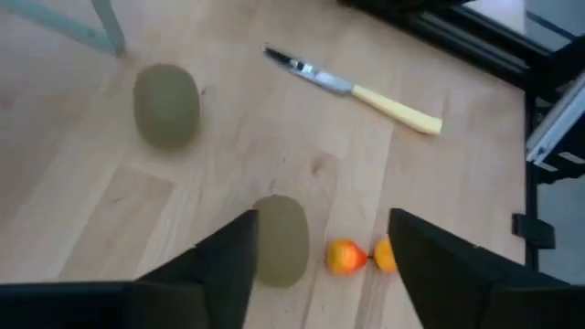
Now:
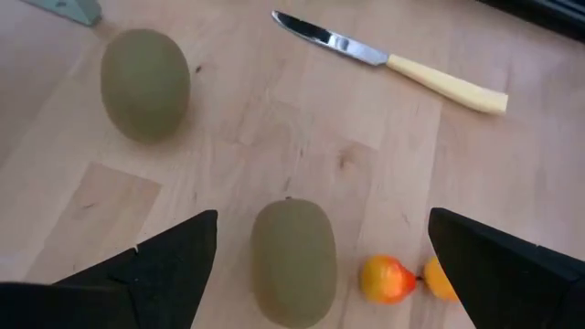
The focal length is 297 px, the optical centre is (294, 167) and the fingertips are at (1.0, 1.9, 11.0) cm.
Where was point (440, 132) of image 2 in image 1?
[390, 146]
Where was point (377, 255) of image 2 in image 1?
[339, 239]
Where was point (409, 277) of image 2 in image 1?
[362, 256]
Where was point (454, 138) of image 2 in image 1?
[401, 152]
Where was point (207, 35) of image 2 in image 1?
[209, 64]
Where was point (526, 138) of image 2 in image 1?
[455, 153]
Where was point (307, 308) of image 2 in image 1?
[286, 273]
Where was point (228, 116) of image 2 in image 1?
[227, 130]
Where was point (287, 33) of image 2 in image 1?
[273, 65]
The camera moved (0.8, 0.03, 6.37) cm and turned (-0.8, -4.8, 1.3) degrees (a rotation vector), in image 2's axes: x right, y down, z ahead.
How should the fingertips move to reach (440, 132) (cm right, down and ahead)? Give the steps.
In image 1: (390, 146)
Lens distortion: small
Without the rotation = (390, 146) rotated by (0.8, 4.8, -1.3) degrees = (418, 139)
Shift in x = 418 - 440 = -22 px
Pixels from centre = 418 - 294 = 124 px
Depth = (focal length × move right - pixels from centre × move ahead) / shift = (297 × 0.8 - 124 × 6.37) / (-22) = (237.6 - 789.88) / (-22) = -552.28 / (-22) = 25.1 cm
Right of the camera = (x - centre x) × depth / focal length = (440 - 294) × 25.1 / 297 = 12.3 cm
Down from the camera = (y - centre y) × depth / focal length = (132 - 167) × 25.1 / 297 = -3.0 cm
Offset = (right, down, depth) - fingertips = (12.3, -3.0, 25.1) - (1.0, 1.9, 11.0) = (11.3, -4.9, 14.1) cm
Is that point where the fingertips would close? no
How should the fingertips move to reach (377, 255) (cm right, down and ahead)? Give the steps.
In image 1: (339, 239)
Lens distortion: small
Without the rotation = (339, 239) rotated by (0.8, 4.8, -1.3) degrees = (366, 234)
Shift in y = 234 - 255 = -21 px
Pixels from centre = 234 - 167 = 67 px
Depth = (focal length × move down - pixels from centre × move ahead) / shift = (297 × 0.03 - 67 × 6.37) / (-21) = (8.91 - 426.79) / (-21) = -417.88 / (-21) = 19.9 cm
Right of the camera = (x - centre x) × depth / focal length = (377 - 294) × 19.9 / 297 = 5.6 cm
Down from the camera = (y - centre y) × depth / focal length = (255 - 167) × 19.9 / 297 = 5.9 cm
Offset = (right, down, depth) - fingertips = (5.6, 5.9, 19.9) - (1.0, 1.9, 11.0) = (4.6, 4.0, 8.9) cm
Is that point where the fingertips would close? no
